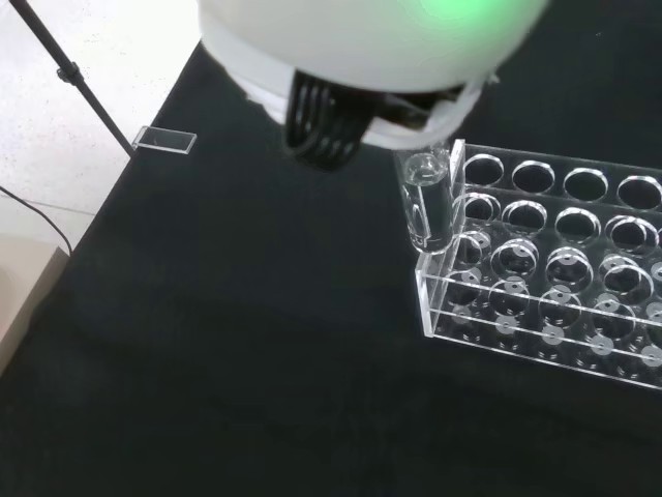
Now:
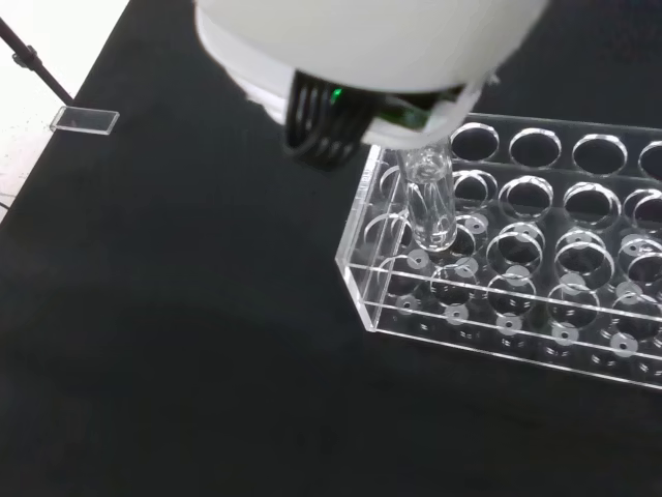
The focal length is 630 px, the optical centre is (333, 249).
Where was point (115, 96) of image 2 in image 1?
[192, 120]
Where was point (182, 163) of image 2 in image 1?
[255, 181]
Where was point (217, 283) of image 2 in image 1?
[289, 288]
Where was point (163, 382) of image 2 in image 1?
[243, 373]
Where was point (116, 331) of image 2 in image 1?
[199, 327]
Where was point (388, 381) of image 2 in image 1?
[444, 380]
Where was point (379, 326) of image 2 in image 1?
[435, 332]
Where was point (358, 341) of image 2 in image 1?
[417, 344]
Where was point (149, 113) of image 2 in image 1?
[224, 136]
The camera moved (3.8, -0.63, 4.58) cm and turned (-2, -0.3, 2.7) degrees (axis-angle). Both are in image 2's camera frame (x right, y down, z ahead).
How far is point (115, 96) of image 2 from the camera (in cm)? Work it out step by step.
Match in image 1: (192, 120)
Lens distortion: small
Without the rotation = (192, 120) rotated by (2, 0.3, -2.7) degrees = (188, 104)
Parallax in x = 188 - 115 = 73 px
Pixels from centre = 188 - 333 = -145 px
Depth = (focal length · move right - pixels from centre · move ahead) / parallax = (630 · 3.8 - (-145) · 4.58) / 73 = (2394 - (-664.1)) / 73 = 3058.1 / 73 = 41.9 cm
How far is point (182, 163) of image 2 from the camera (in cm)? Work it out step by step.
Match in image 1: (255, 181)
Lens distortion: small
Without the rotation = (255, 181) rotated by (2, 0.3, -2.7) degrees = (254, 162)
Parallax in x = 254 - 182 = 72 px
Pixels from centre = 254 - 333 = -79 px
Depth = (focal length · move right - pixels from centre · move ahead) / parallax = (630 · 3.8 - (-79) · 4.58) / 72 = (2394 - (-361.82)) / 72 = 2755.82 / 72 = 38.3 cm
